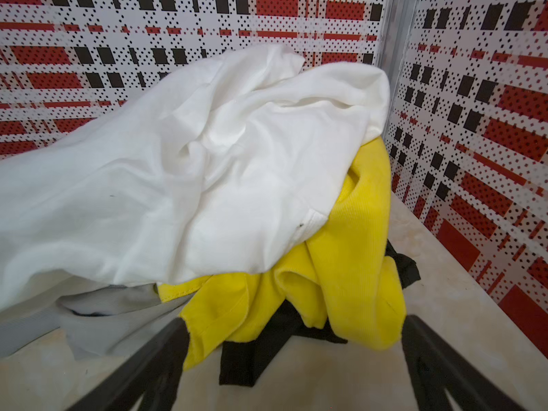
Trimming one side off the image so that the white cloth at [187, 187] stays in, which side goes, the left or right?
=> right
Is the horizontal gap from the white cloth at [187, 187] to the right edge bigger than half the image width?
=> yes
